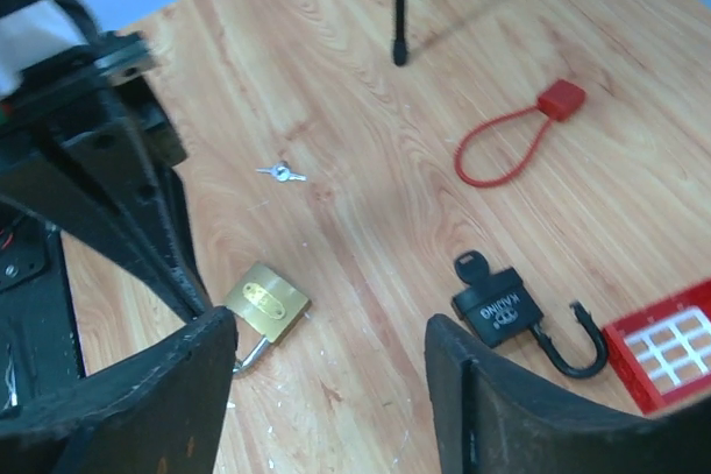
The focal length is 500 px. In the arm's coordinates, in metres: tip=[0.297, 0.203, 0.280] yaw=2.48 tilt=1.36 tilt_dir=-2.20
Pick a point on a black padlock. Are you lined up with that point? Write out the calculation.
Black padlock: pixel (496, 306)
Spot straight below the gripper: (395, 444)
Gap right in the picture: about 0.083 m
Gap up in the picture: about 0.094 m
Picture right, in the arm's axes = (cos(yaw), sin(yaw)) = (cos(2.48), sin(2.48)) = (-0.789, 0.614)
Picture up, in the arm's axes = (-sin(yaw), cos(yaw)) = (-0.614, -0.789)
Move = gap right * picture right + gap up * picture up = 0.083 * (-0.789, 0.614) + 0.094 * (-0.614, -0.789) = (-0.123, -0.023) m
New position = tip + move = (0.297, 0.203) + (-0.123, -0.023) = (0.174, 0.180) m
Length of the move = sqrt((-0.123)^2 + (-0.023)^2) = 0.125 m
Lined up (within 0.02 m)? 0.125 >= 0.02, so no
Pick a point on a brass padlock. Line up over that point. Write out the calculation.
Brass padlock: pixel (265, 301)
Spot straight below the gripper: (395, 444)
Gap right in the picture: about -0.108 m
Gap up in the picture: about 0.119 m
Picture right, in the arm's axes = (cos(yaw), sin(yaw)) = (cos(2.48), sin(2.48)) = (-0.789, 0.614)
Picture up, in the arm's axes = (-sin(yaw), cos(yaw)) = (-0.614, -0.789)
Move = gap right * picture right + gap up * picture up = -0.108 * (-0.789, 0.614) + 0.119 * (-0.614, -0.789) = (0.012, -0.160) m
New position = tip + move = (0.297, 0.203) + (0.012, -0.160) = (0.309, 0.043) m
Length of the move = sqrt(0.012^2 + (-0.160)^2) = 0.160 m
Lined up already (within 0.02 m)? 0.160 >= 0.02, so no
